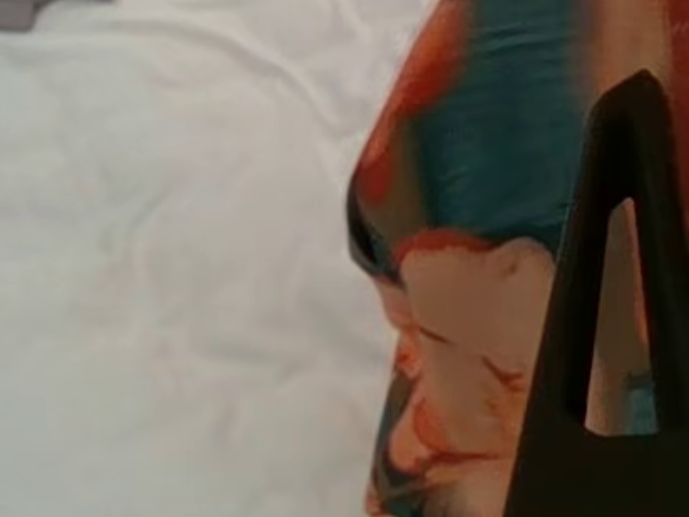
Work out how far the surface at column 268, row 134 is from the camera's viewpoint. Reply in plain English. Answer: 68.2 cm from the camera.
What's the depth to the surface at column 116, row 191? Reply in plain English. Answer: It's 66.5 cm away.
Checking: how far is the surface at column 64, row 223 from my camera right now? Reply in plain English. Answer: 65.5 cm.
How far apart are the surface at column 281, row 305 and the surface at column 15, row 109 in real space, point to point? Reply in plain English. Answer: About 20.6 cm apart.
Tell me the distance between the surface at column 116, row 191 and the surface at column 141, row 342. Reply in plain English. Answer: About 9.7 cm.
